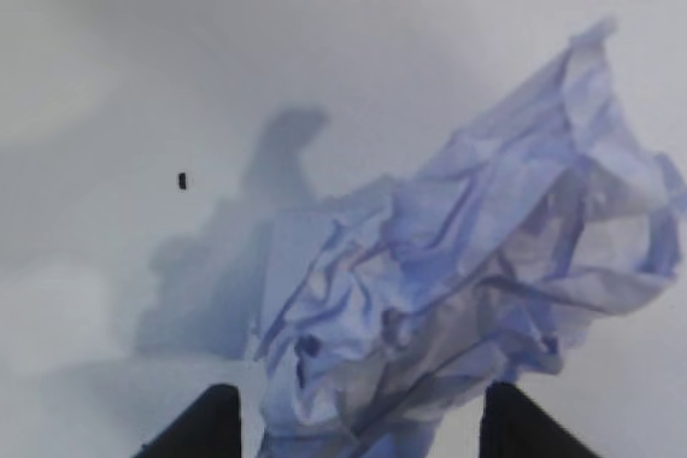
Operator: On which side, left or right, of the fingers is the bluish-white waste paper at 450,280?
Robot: Right.
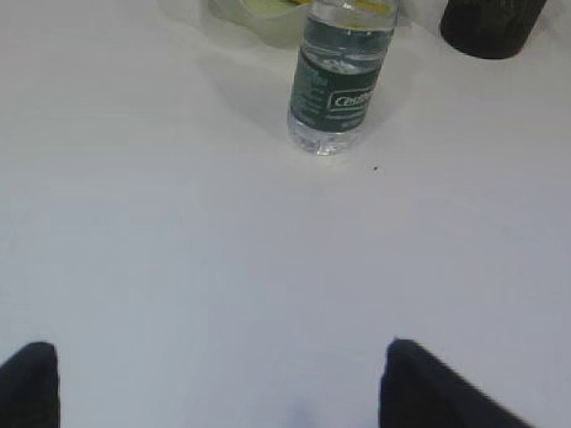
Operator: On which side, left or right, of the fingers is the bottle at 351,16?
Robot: Right.
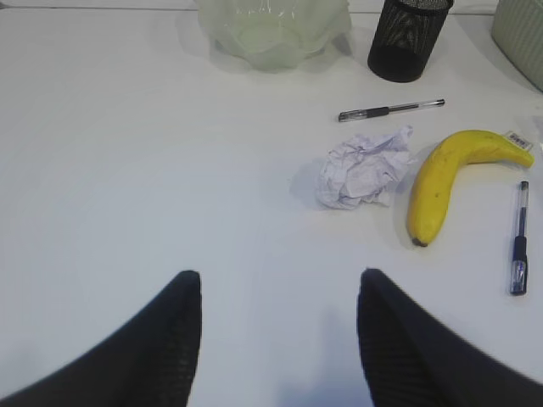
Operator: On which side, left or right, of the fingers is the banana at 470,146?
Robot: Right.
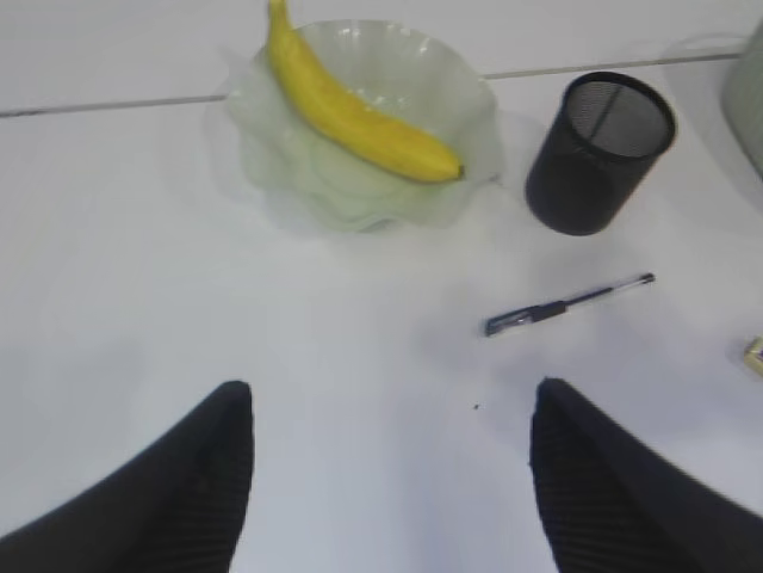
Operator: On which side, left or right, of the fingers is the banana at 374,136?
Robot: Left.
